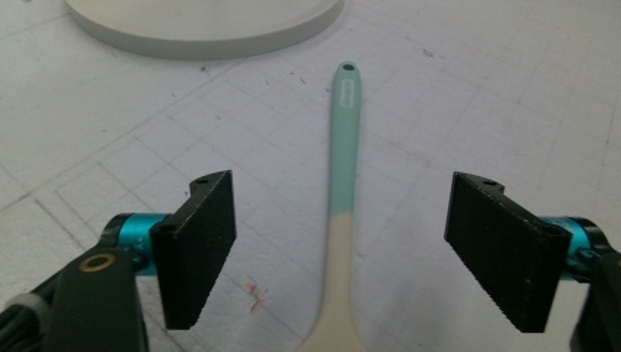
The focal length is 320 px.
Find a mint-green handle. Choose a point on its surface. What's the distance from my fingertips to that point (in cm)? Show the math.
Where the fingertips would meet: at (337, 197), depth ≈ 11.4 cm
Mint-green handle: at (346, 84), depth ≈ 17.8 cm
Forward = object depth - fingertip depth = 17.8 - 11.4 = 6.4 cm
Right of the fingertips ≈ 1.0 cm
Down from the fingertips ≈ -5.9 cm
Straight-line distance = √(forward² + right² + down²) = √(6.4² + 1.0² + (-5.9)²) = 8.8 cm
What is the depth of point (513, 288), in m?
0.071
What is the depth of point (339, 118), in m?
0.163
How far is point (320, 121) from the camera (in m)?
0.167
